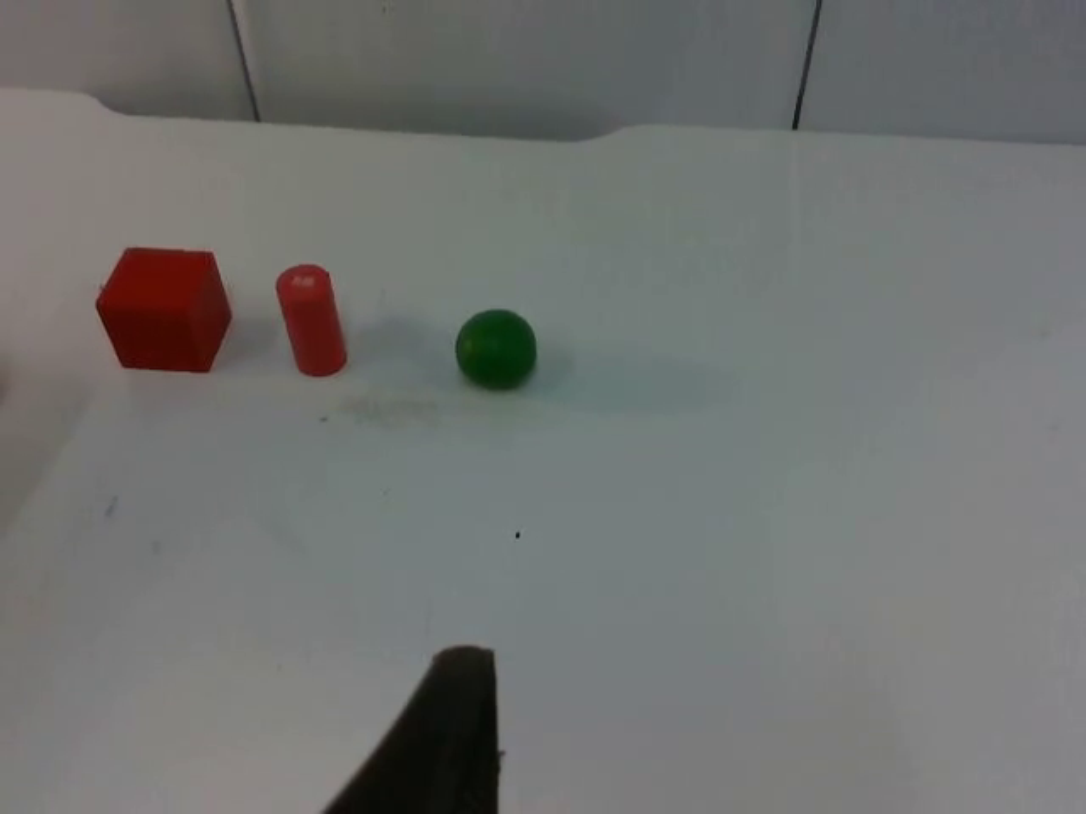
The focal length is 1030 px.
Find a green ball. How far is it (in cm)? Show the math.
Position in the image: (496, 343)
Edges: (455, 349), (535, 349)
Size in pixels = 535 - 455 = 80 px
True size ~ 4.3 cm
Distance = focal length * true size / size in pixels = 1030 * 4.3 / 80 = 55.4 cm
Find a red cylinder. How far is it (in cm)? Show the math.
Position in the image: (302, 287)
Edges: (298, 267), (325, 376)
Size in pixels = sqrt((325 - 298)**2 + (376 - 267)**2) = 112 px
True size ~ 6.4 cm
Distance = focal length * true size / size in pixels = 1030 * 6.4 / 112 = 58.9 cm
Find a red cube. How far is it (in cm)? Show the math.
Position in the image: (163, 309)
Edges: (97, 305), (229, 313)
Size in pixels = sqrt((229 - 97)**2 + (313 - 305)**2) = 132 px
True size ~ 7.2 cm
Distance = focal length * true size / size in pixels = 1030 * 7.2 / 132 = 56.2 cm
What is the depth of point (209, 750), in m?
0.43
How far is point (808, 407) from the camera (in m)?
0.56
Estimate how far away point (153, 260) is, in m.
0.57
